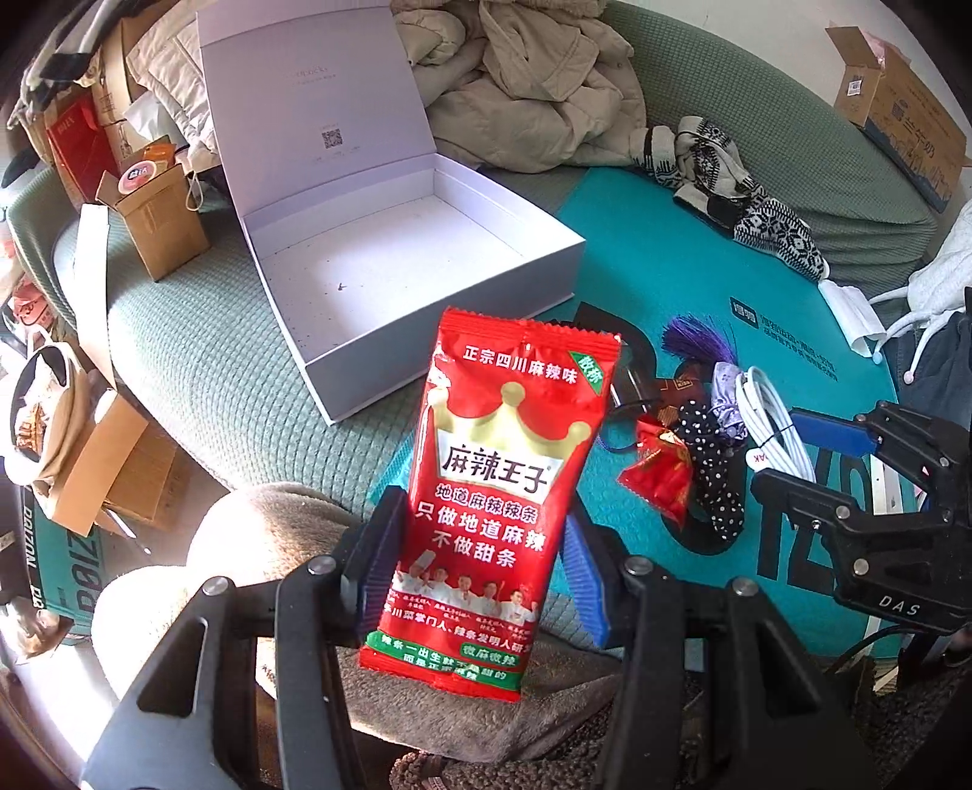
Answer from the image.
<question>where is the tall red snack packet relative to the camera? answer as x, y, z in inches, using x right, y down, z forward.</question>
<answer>0.3, 1.1, 4.1</answer>
